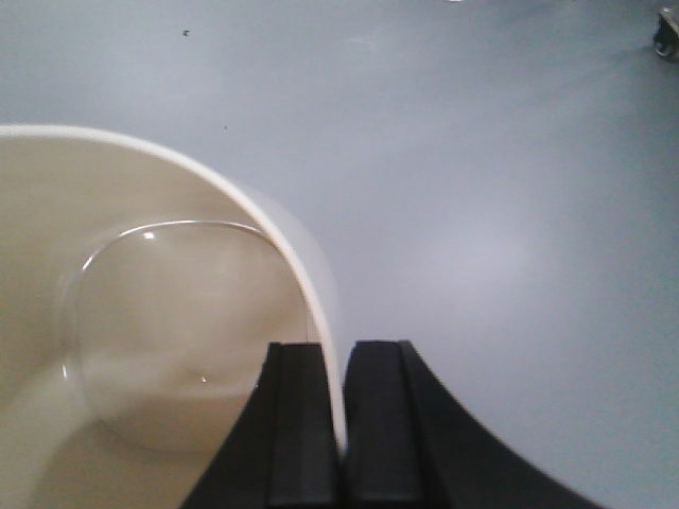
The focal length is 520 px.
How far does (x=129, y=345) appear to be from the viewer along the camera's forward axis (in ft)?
0.622

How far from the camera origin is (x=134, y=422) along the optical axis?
185mm

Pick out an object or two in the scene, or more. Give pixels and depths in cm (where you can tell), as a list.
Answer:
- white bin (159, 318): 19.9 cm
- caster (666, 36)

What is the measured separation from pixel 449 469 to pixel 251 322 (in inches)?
5.20

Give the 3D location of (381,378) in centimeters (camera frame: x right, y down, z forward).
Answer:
(0.8, 2.7, 10.0)

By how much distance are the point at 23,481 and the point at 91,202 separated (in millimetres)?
87

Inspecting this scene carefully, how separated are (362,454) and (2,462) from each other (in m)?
0.193

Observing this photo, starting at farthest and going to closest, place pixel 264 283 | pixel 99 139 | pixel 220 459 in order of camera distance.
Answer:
pixel 264 283, pixel 99 139, pixel 220 459

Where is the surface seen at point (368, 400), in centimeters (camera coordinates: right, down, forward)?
(0.5, 3.0, 9.5)

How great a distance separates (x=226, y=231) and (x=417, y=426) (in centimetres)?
12.8

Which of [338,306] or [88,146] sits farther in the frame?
[338,306]

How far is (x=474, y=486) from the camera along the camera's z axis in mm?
69

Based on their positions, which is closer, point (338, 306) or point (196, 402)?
point (196, 402)

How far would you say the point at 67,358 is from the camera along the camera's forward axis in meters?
0.182

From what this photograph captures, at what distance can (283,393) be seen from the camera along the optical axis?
0.316 ft

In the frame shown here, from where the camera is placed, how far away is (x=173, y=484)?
172 mm

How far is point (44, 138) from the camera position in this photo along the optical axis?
0.139 metres

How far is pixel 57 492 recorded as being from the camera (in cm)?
16.2
